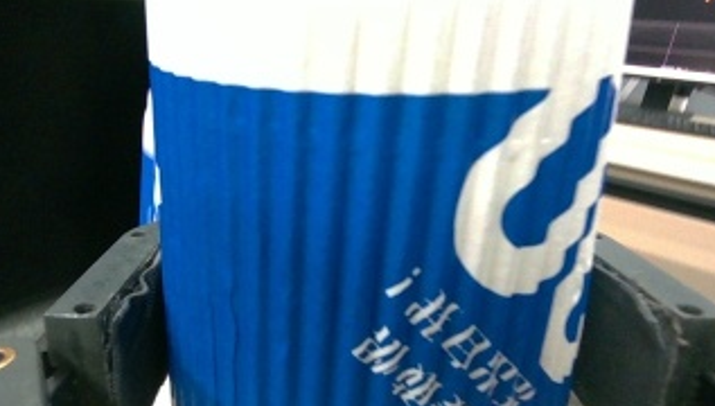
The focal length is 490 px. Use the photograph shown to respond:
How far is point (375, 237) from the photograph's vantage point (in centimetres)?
5.1

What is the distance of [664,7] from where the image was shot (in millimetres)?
1532

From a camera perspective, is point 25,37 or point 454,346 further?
point 25,37

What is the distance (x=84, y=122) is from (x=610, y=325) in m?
1.456

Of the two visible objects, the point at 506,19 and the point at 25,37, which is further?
the point at 25,37

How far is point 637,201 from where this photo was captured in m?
1.050

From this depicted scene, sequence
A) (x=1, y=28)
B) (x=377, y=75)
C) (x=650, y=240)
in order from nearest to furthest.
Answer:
(x=377, y=75), (x=1, y=28), (x=650, y=240)

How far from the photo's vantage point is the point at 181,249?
0.061 meters

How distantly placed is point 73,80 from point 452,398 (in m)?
1.428

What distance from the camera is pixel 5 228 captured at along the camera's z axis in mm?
1200

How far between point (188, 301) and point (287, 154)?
0.026m

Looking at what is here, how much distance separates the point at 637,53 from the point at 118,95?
5.118 ft

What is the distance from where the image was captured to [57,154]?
1.247 m

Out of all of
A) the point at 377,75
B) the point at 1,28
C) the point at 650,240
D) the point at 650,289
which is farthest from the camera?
the point at 650,240

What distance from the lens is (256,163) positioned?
0.051 metres

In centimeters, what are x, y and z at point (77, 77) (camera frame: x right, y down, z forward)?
(-73.4, -33.0, 123.1)

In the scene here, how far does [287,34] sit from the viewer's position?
1.85 inches

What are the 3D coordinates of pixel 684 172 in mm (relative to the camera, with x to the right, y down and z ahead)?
(744, -69, 1187)

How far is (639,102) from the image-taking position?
183.2cm

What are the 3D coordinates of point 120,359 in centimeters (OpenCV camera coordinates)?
(-3.2, 2.1, 6.3)

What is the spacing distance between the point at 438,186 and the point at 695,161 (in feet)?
4.572

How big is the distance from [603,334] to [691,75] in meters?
1.768
